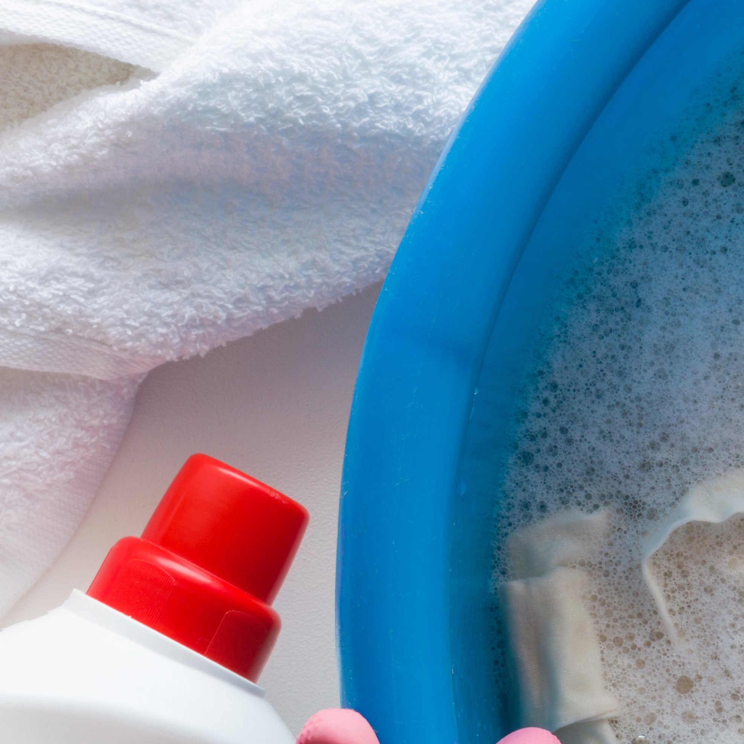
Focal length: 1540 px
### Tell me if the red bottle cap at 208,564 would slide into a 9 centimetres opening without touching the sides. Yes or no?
Yes

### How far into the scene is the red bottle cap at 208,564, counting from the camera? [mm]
314 millimetres from the camera.

